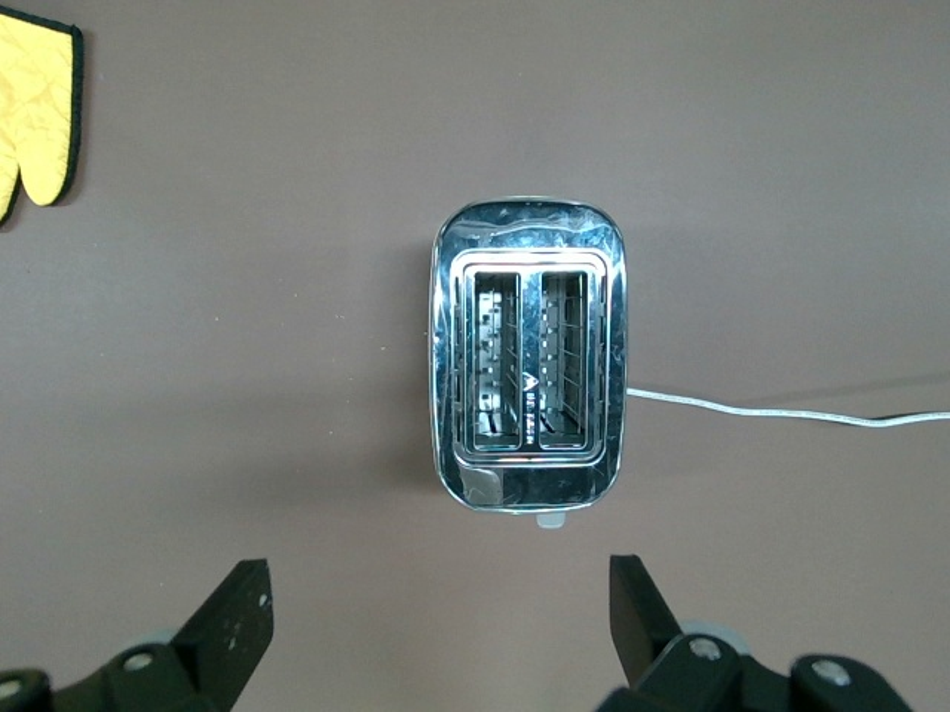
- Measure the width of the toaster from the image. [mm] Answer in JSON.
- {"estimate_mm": 156}
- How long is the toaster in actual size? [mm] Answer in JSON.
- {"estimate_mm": 247}
